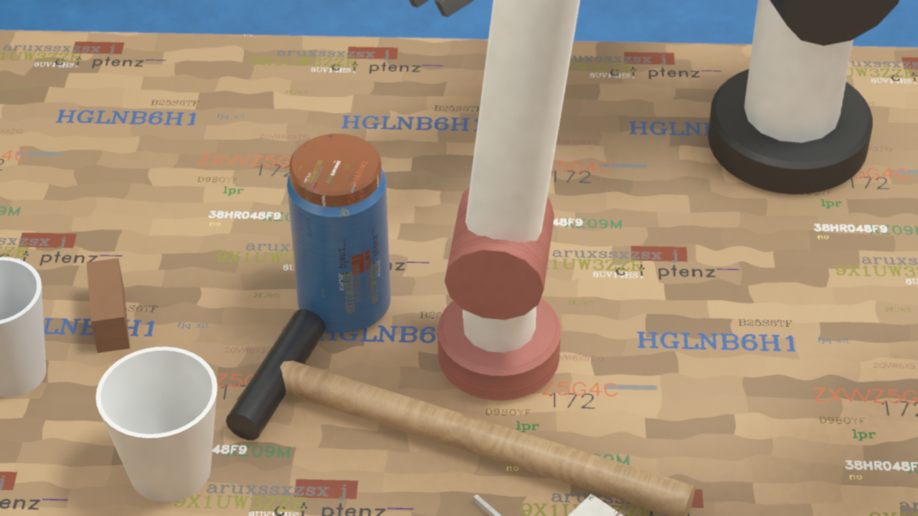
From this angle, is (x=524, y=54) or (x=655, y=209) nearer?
(x=524, y=54)

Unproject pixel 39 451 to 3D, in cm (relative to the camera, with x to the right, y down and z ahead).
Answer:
(-29.8, 13.7, 139.5)

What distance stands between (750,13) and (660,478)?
1.862 m

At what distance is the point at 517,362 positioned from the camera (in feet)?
4.609

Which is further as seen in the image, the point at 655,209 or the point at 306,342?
the point at 655,209

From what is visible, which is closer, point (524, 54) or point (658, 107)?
point (524, 54)

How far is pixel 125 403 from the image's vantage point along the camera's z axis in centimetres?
135.8

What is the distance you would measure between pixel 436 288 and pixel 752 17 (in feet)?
5.581

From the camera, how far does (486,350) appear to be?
55.64 inches

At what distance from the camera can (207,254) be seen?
1534 millimetres

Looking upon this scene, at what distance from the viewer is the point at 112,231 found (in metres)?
1.552

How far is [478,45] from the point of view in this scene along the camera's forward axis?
5.627 feet

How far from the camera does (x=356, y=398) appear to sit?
139.7cm

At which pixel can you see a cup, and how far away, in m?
(157,407), 1.378 m

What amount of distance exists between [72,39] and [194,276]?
323 mm

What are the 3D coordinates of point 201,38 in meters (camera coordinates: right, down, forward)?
(-0.226, -0.193, 1.724)

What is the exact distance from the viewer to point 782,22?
1496mm

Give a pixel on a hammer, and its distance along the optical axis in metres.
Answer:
(436, 423), 1.381 metres

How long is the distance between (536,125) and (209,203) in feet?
1.329
